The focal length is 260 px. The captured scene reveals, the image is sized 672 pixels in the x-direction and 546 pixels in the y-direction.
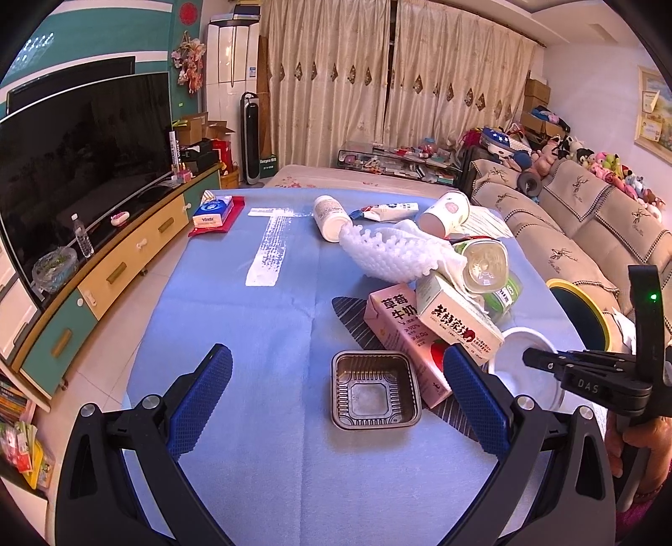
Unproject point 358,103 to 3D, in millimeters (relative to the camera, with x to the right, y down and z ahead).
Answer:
(277, -1879, 2345)

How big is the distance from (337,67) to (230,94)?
3.685 ft

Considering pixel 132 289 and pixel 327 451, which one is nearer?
pixel 327 451

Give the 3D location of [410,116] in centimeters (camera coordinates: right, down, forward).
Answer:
(85.6, -178.0, 237.8)

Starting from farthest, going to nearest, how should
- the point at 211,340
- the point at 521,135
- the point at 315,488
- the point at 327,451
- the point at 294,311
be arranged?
the point at 521,135
the point at 294,311
the point at 211,340
the point at 327,451
the point at 315,488

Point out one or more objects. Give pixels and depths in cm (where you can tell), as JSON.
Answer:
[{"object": "yellow-rimmed bin", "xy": [581, 313]}, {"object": "square dark plastic tray", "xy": [375, 389], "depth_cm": 21.3}]

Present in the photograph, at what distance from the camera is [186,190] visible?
1.548 m

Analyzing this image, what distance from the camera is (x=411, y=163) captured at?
2370 millimetres

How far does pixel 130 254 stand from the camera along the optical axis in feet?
3.670

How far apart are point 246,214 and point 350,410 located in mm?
367

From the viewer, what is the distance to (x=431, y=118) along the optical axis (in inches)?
92.11

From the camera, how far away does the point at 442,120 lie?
7.507 ft

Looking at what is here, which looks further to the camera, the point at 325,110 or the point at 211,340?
the point at 325,110

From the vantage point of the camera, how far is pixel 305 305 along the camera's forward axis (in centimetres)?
28.6

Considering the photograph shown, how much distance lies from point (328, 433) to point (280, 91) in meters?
3.006

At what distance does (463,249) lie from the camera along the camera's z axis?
0.215 metres

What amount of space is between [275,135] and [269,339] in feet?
9.477

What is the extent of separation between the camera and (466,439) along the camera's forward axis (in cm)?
17.3
